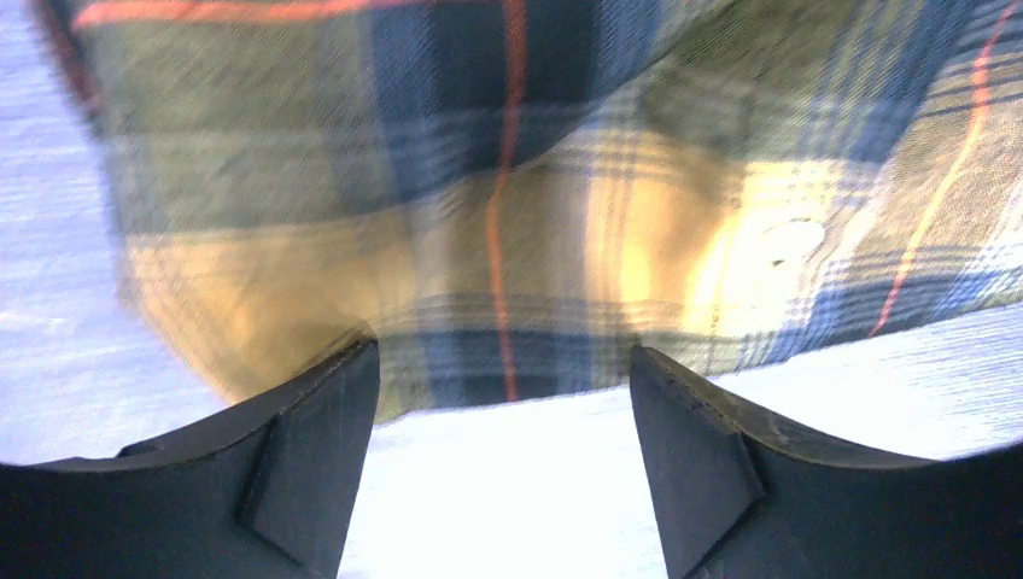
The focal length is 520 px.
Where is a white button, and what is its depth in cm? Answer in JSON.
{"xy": [794, 238], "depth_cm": 12.5}
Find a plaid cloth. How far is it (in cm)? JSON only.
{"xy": [524, 186], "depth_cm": 12.1}
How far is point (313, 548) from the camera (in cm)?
10.1
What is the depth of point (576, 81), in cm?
10.6
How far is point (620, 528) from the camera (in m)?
0.215
